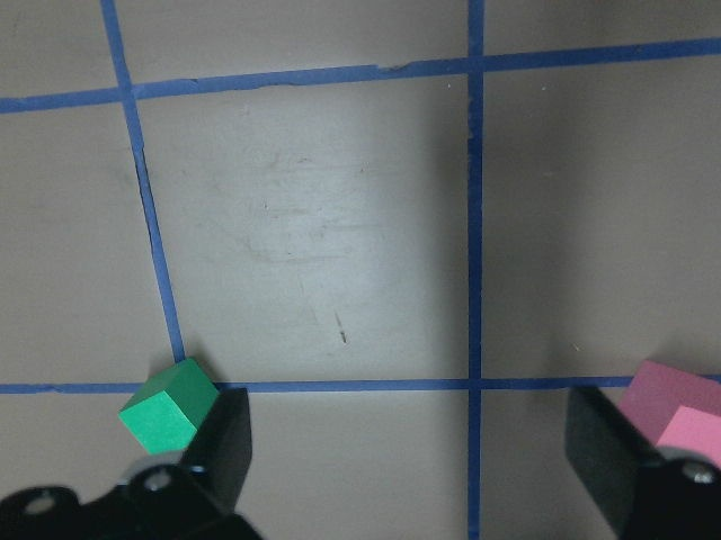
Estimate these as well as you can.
How far does the camera sit from the point at <172, 213>?
1. 392 mm 2. 269 mm
1
How far does the point at <474, 111> lie from the point of view of this shot?
1. 242 mm 2. 349 mm 3. 116 mm 4. 168 mm
2
Is the point at <185, 224> further away from the camera than the point at <559, 70>?
1. Yes 2. No
1
From the point at <525, 32>, how far is the point at <559, 70>?
1. 32 mm 2. 53 mm
1
Report the depth value at the point at <304, 138>.
1. 218 mm 2. 609 mm 3. 131 mm 4. 365 mm
4
What is the range offset of the point at <205, 262> behind the point at <525, 32>?
1. 73 mm 2. 574 mm 3. 289 mm 4. 146 mm
1
Give an estimate of the distance between the point at <172, 213> and the point at <205, 262>.
1. 11 mm 2. 44 mm 3. 22 mm 4. 5 mm
2
How far is it from the point at <304, 138> over to the point at <185, 224>?
1. 113 mm 2. 176 mm
1
